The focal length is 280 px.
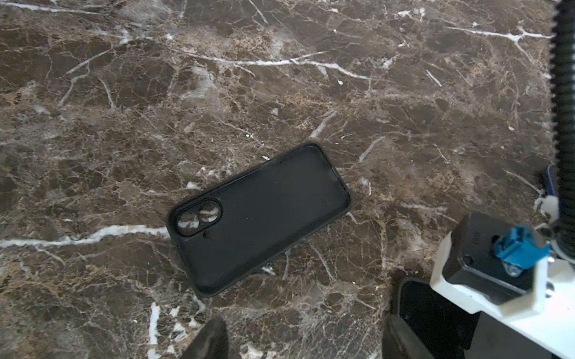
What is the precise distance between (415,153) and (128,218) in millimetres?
273

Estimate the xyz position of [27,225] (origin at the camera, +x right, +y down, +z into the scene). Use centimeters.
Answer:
(-19.9, 3.3, 22.6)

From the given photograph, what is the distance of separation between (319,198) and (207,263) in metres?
0.107

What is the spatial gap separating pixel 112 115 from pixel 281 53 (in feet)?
0.585

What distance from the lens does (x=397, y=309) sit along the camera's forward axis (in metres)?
0.224

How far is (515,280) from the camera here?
129 millimetres

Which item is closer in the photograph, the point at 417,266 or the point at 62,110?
the point at 417,266

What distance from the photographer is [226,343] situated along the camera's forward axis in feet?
0.321

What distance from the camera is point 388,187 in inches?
10.48

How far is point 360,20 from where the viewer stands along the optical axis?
0.344 m

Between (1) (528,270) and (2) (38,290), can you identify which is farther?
(2) (38,290)

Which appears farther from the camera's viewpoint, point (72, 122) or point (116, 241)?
point (72, 122)

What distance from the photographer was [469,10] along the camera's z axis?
0.376m

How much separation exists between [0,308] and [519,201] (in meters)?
0.451

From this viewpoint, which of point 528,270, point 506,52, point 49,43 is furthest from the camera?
point 506,52

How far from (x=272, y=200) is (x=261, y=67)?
0.465 ft

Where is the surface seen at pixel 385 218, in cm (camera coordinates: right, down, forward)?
(9.2, 3.4, 25.5)

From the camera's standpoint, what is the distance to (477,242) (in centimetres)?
13.7

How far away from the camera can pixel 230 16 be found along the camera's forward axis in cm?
32.3

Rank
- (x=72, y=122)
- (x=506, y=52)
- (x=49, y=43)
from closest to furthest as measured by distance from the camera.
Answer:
(x=72, y=122), (x=49, y=43), (x=506, y=52)

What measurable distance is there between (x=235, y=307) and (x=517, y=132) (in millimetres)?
351

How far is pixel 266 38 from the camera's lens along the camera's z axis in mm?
318

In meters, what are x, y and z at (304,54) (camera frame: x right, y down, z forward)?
(0.020, -0.134, 0.315)
